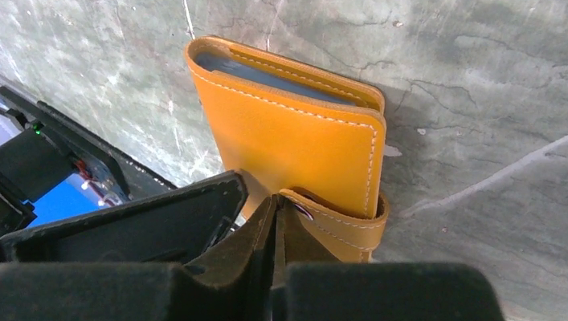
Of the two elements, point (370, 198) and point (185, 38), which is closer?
point (370, 198)

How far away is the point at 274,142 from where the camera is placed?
0.12 metres

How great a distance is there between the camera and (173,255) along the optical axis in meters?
0.13

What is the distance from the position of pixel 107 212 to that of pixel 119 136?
16.9 centimetres

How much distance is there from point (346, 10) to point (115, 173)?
11.89 inches

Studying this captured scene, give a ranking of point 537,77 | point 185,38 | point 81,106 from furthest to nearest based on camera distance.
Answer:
point 81,106 → point 185,38 → point 537,77

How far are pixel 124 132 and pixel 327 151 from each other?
201mm

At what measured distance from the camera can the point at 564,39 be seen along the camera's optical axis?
6.7 centimetres

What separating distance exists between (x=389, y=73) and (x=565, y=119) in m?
0.04

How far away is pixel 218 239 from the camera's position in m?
0.14

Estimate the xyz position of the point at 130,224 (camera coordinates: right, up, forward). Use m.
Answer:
(-0.057, -0.024, 0.129)

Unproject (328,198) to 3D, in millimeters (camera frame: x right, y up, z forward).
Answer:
(17, -14, 129)

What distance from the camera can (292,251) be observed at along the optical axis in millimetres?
86

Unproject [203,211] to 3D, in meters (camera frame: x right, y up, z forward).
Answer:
(-0.032, -0.020, 0.139)

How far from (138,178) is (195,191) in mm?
207

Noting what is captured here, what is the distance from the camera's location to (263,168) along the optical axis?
0.14 metres

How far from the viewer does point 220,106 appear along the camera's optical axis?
0.406 feet

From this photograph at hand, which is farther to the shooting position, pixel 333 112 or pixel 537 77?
pixel 333 112

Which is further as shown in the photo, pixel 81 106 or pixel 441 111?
pixel 81 106

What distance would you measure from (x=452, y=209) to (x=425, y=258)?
0.04 metres

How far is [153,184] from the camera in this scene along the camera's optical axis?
0.31 m

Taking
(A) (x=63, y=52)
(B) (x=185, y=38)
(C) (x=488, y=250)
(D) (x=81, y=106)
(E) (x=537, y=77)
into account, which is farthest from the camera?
(D) (x=81, y=106)

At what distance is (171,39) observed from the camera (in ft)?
0.48
